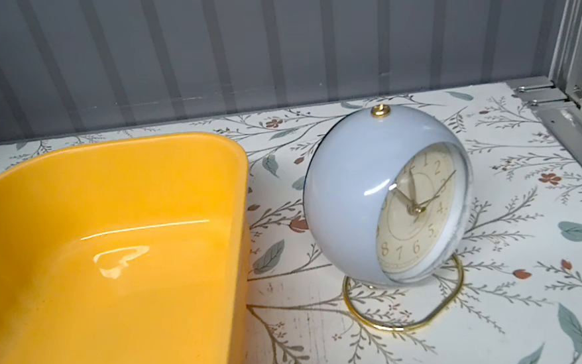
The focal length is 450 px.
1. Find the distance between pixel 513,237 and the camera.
28.0 cm
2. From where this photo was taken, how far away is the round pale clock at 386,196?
20.1 cm
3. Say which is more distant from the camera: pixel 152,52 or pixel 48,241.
Pixel 152,52
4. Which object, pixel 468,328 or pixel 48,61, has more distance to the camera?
Pixel 48,61
